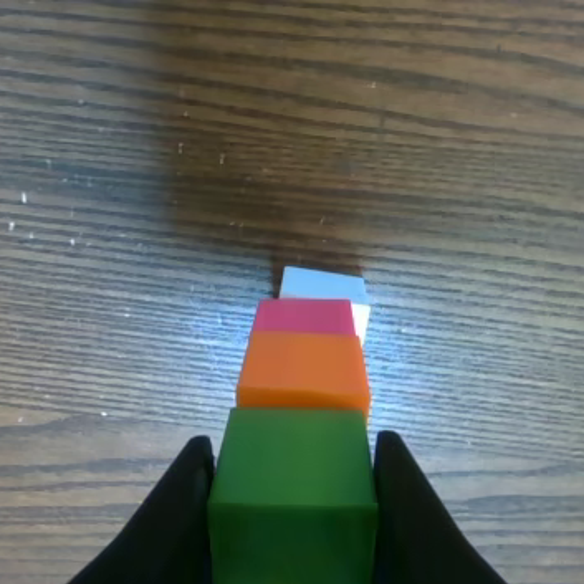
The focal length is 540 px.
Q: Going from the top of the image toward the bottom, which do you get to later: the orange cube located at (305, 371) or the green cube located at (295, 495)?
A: The green cube.
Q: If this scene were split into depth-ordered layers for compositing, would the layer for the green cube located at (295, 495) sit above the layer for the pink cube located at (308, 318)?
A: Yes.
